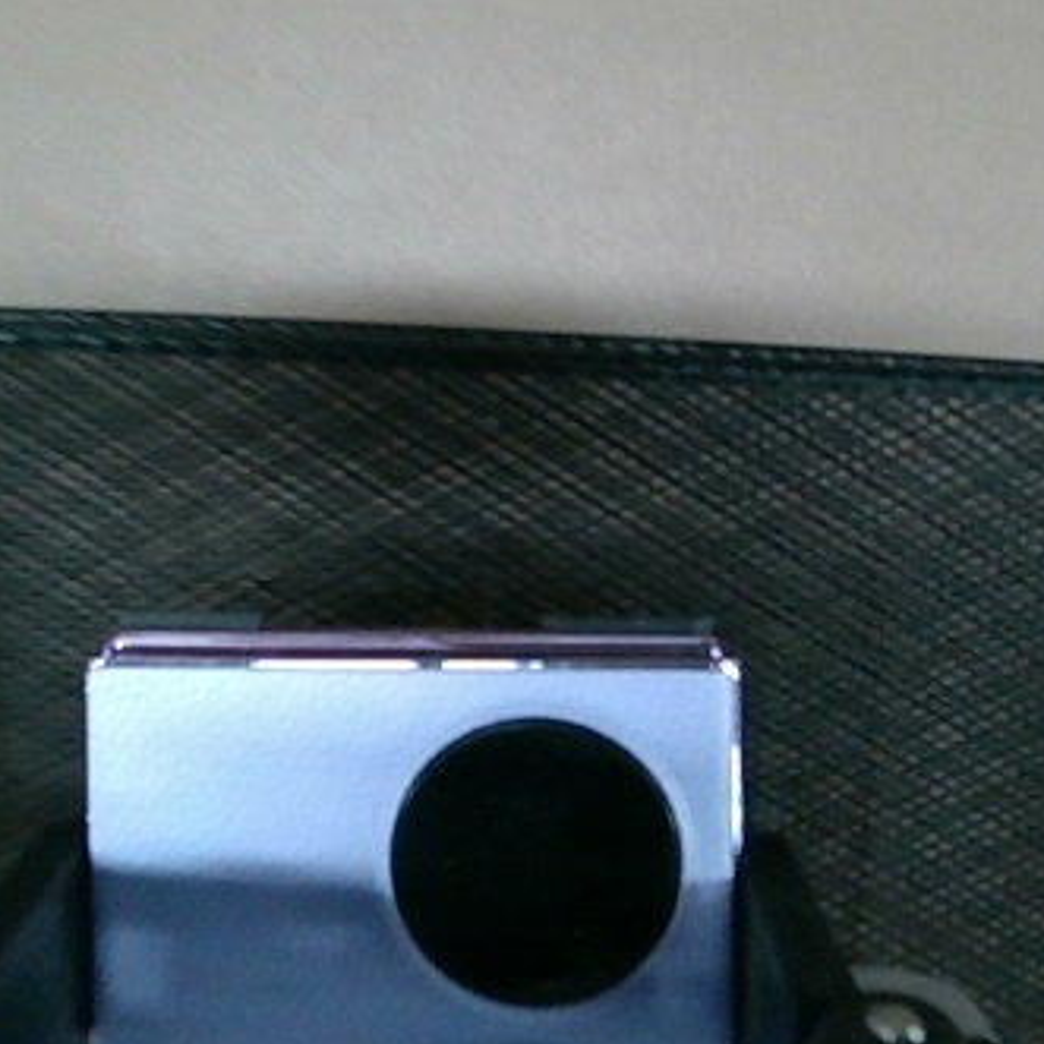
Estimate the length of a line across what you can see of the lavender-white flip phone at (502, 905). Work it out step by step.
Physical size ≈ 7.1 cm
Endpoints: (96, 905), (730, 905)
Apparent size = 730 - 96 = 634 px
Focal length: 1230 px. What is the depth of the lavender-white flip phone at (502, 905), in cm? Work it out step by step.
Distance from the camera = focal length * physical size / apparent size = 1230 * 7.1 / 634 = 13.8 cm
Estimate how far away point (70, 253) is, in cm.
23.2
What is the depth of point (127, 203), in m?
0.232
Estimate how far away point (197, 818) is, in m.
0.136
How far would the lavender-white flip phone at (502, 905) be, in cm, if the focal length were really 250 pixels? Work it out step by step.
Distance from the camera = focal length * physical size / apparent size = 250 * 7.1 / 634 = 2.8 cm
